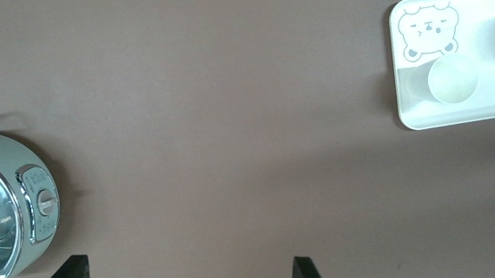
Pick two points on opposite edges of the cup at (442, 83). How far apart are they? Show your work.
Physical size ≈ 7.2 cm
Endpoints: (442, 56), (442, 102)
Apparent size = 102 - 56 = 46 px
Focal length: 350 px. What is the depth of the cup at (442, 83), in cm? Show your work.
Depth = focal length × physical size / apparent size = 350 × 7.2 / 46 = 54.8 cm
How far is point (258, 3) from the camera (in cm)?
58.2
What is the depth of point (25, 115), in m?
0.603
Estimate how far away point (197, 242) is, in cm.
62.5
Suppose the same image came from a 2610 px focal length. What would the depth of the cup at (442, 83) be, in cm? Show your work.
Depth = focal length × physical size / apparent size = 2610 × 7.2 / 46 = 408.5 cm
